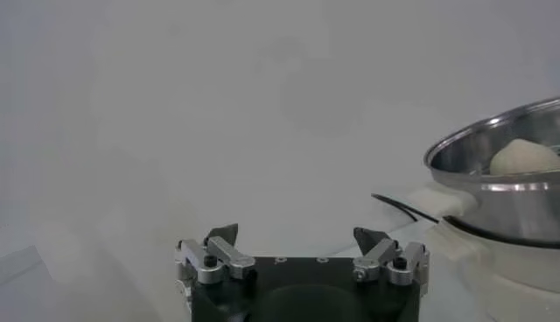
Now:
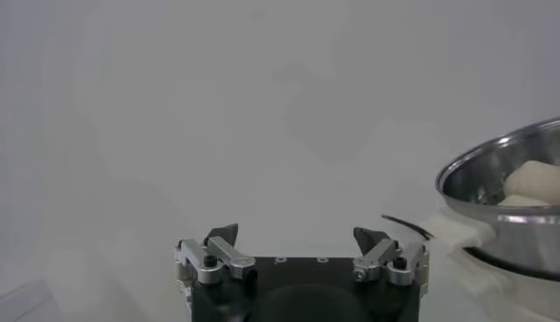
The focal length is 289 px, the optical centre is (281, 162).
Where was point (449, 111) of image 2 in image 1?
[443, 94]
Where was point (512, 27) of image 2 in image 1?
[511, 12]
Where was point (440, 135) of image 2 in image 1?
[433, 118]
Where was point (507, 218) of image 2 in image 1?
[490, 187]
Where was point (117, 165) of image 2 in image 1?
[110, 135]
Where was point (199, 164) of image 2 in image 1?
[193, 137]
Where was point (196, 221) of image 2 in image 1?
[188, 194]
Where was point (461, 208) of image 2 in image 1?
[446, 180]
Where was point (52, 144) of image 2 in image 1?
[44, 111]
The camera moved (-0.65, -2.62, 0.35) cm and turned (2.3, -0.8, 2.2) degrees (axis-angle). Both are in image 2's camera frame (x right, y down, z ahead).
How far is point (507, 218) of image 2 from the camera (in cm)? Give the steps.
Match in image 1: (490, 187)
Lens distortion: small
With the camera's turn undone = (490, 187) rotated by (-2.3, 0.8, -2.2) degrees = (498, 191)
Parallax in y = 191 - 218 = -27 px
Pixels from centre = 191 - 162 = 29 px
Depth = (focal length * move down - pixels from centre * move ahead) / parallax = (289 * (-2.62) - 29 * 0.35) / (-27) = (-757.18 - 10.15) / (-27) = -767.33 / (-27) = 28.4 cm
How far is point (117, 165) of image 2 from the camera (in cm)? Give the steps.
Match in image 1: (110, 135)
Lens distortion: small
With the camera's turn undone = (110, 135) rotated by (-2.3, 0.8, -2.2) degrees = (115, 153)
Parallax in y = 153 - 165 = -12 px
Pixels from centre = 153 - 162 = -9 px
Depth = (focal length * move down - pixels from centre * move ahead) / parallax = (289 * (-2.62) - (-9) * 0.35) / (-12) = (-757.18 - (-3.15)) / (-12) = -754.03 / (-12) = 62.8 cm
